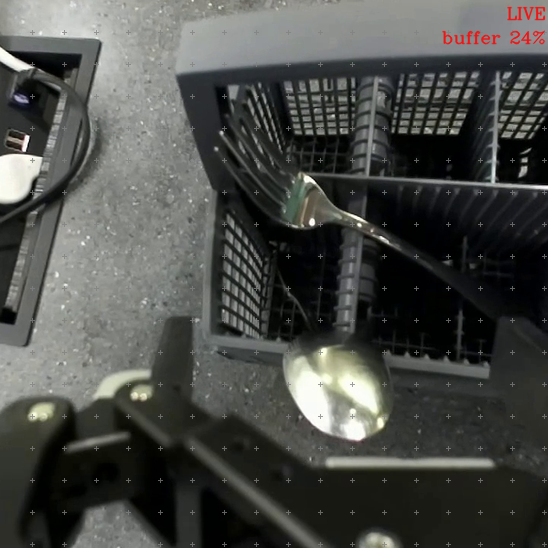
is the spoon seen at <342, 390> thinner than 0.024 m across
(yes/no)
No
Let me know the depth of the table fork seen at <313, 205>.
0.222 m
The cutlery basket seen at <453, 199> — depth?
0.231 m
